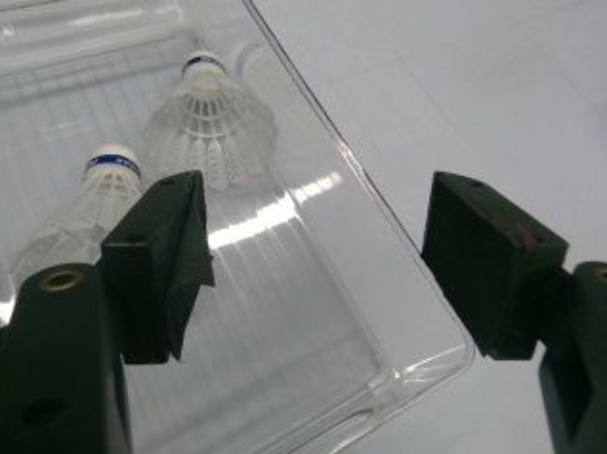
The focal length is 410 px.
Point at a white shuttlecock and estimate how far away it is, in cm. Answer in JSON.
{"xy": [224, 145], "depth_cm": 23.1}
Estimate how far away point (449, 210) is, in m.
0.098
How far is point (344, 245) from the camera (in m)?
0.225
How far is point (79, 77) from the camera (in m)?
0.243
